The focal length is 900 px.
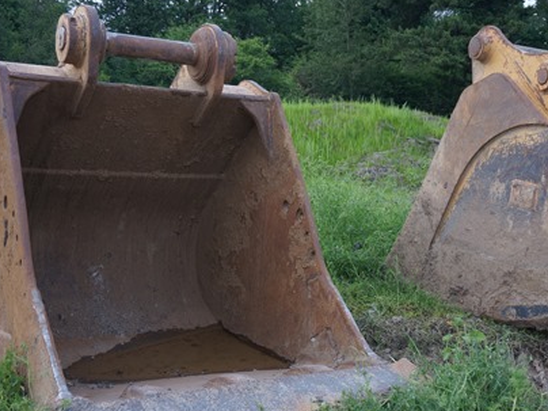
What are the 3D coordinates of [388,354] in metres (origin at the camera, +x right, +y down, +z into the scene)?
(0.52, 0.68, 4.05)

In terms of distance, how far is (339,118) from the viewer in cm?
1144

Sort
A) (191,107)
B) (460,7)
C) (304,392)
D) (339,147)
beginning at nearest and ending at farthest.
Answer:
(304,392)
(191,107)
(339,147)
(460,7)

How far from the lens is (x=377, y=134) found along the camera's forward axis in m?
11.2

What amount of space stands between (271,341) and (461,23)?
982 inches

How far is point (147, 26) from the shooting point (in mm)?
39022

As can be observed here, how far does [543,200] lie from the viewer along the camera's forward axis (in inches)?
162

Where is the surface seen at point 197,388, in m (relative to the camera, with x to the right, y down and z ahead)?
(-0.26, 0.63, 3.12)

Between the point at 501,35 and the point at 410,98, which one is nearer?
the point at 501,35

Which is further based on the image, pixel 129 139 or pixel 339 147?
pixel 339 147

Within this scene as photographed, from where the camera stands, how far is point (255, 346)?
399 cm

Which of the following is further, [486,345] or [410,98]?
[410,98]

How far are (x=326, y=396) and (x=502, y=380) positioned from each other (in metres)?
0.65

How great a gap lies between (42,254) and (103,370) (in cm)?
68

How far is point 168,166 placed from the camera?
4.24 m

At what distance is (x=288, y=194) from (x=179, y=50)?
0.77 m

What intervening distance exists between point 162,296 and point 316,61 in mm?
27307

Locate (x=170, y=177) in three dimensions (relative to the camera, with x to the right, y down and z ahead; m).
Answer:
(-0.49, -0.13, 4.29)

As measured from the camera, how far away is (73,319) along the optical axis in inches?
159

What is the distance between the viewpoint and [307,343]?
146 inches

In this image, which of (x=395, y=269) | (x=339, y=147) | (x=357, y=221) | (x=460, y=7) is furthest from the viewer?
(x=460, y=7)

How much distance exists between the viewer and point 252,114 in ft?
13.1

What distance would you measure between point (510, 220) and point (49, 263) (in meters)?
2.16
